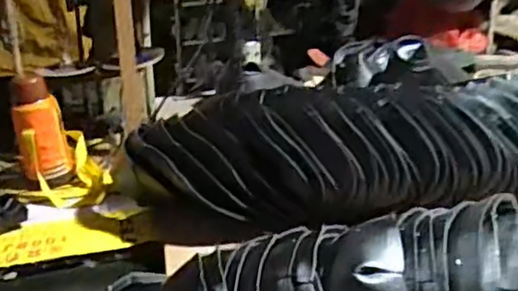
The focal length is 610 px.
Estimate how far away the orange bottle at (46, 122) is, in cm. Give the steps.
Edges: (23, 74), (53, 185)
True span ~ 21.3 cm
Span in pixels = sqrt((53 - 23)**2 + (185 - 74)**2) = 115 px
Depth = focal length * true span / span in pixels = 610 * 21.3 / 115 = 113.0 cm
